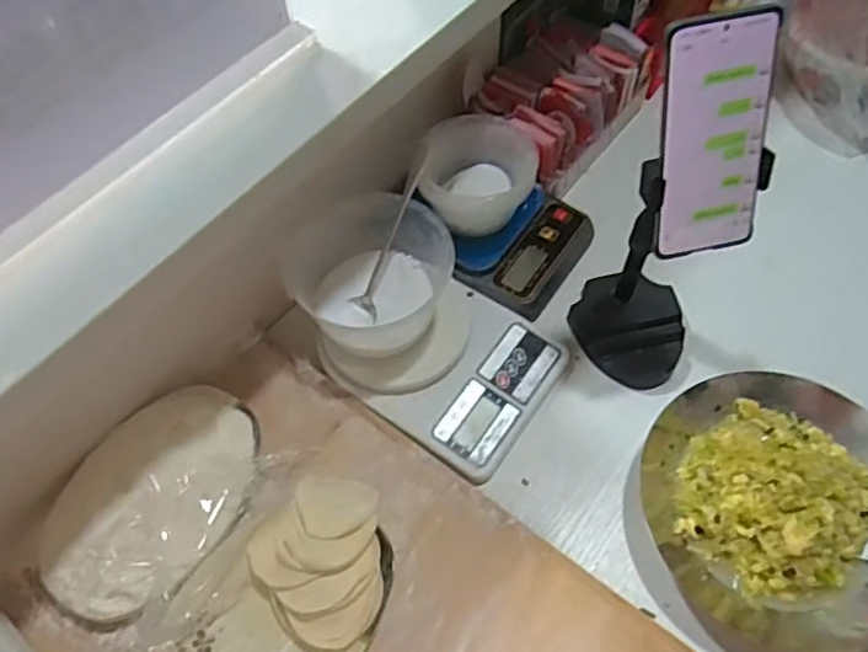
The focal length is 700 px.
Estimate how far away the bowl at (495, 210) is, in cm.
71.7
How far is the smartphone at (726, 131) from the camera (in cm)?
46.7
